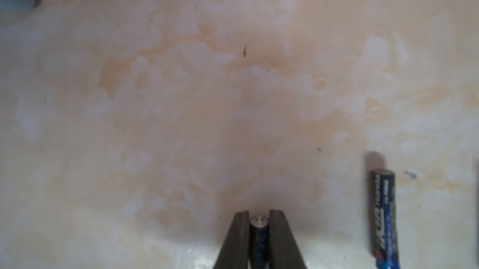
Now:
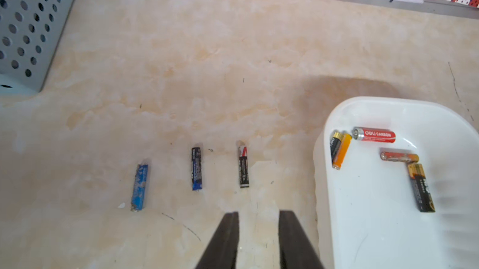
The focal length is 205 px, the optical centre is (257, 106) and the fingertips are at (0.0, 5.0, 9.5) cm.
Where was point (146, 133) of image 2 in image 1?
[263, 119]
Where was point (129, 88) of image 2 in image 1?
[215, 4]
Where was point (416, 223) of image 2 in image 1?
out of view
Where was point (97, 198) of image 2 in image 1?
[184, 248]
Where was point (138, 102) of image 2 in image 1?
[239, 41]
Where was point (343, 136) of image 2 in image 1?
out of view
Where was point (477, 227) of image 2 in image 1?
out of view
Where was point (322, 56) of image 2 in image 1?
out of view
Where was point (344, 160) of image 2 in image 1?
out of view
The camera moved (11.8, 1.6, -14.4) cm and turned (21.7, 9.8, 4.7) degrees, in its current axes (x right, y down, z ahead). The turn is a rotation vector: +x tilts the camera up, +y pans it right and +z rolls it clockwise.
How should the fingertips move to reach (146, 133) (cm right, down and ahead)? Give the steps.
Match in image 1: (263, 119)
Lens distortion: small
Without the rotation = (263, 119) rotated by (-21.7, -9.8, -4.7) degrees = (231, 205)
Disparity in x = 231 - 146 = 85 px
Pixels from centre = 231 - 257 = -26 px
Depth = (focal length * move right - pixels from centre * move ahead) / disparity = (205 * 11.8 - (-26) * (-14.4)) / 85 = (2419 - 374.4) / 85 = 2044.6 / 85 = 24.1 cm
Right of the camera: about -13.1 cm
Down from the camera: about 2.9 cm
From the fingertips = (right, down, depth) - fingertips = (-13.1, 2.9, 24.1) - (0.0, 5.0, 9.5) = (-13.1, -2.1, 14.6) cm
Is that point where the fingertips would close? no
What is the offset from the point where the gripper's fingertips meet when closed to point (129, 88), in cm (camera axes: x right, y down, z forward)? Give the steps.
Match in image 1: (215, 4)
Lens distortion: small
Without the rotation = (215, 4) rotated by (-21.7, -9.8, -4.7) degrees = (178, 91)
Disparity in x = 178 - 129 = 49 px
Pixels from centre = 178 - 257 = -79 px
Depth = (focal length * move right - pixels from centre * move ahead) / disparity = (205 * 11.8 - (-79) * (-14.4)) / 49 = (2419 - 1137.6) / 49 = 1281.4 / 49 = 26.2 cm
Right of the camera = (x - centre x) * depth / focal length = (129 - 257) * 26.2 / 205 = -16.4 cm
Down from the camera = (y - centre y) * depth / focal length = (88 - 106) * 26.2 / 205 = -2.3 cm
From the fingertips = (right, down, depth) - fingertips = (-16.4, -2.3, 26.2) - (0.0, 5.0, 9.5) = (-16.4, -7.3, 16.7) cm
Is that point where the fingertips would close? no
